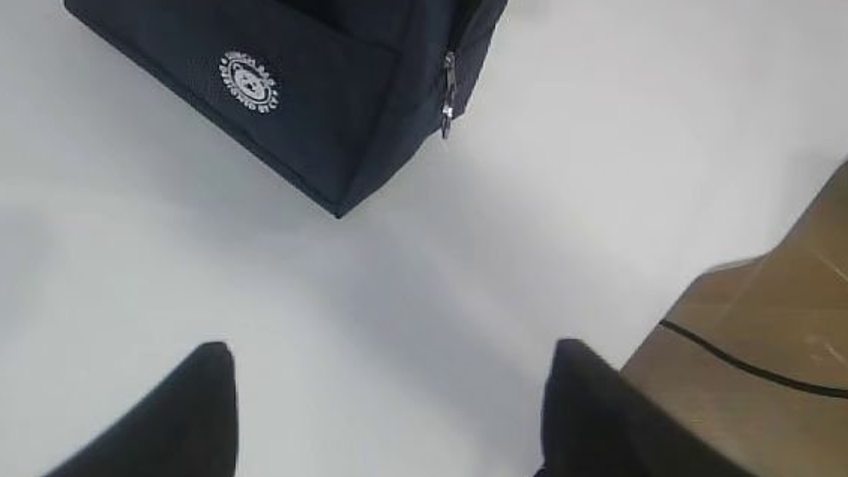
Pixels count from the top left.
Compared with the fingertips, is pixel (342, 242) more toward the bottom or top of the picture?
top
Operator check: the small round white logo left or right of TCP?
left
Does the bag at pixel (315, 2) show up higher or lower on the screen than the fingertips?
higher
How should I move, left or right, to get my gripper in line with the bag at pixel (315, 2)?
left
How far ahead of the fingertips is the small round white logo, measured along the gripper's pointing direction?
about 25.0 cm
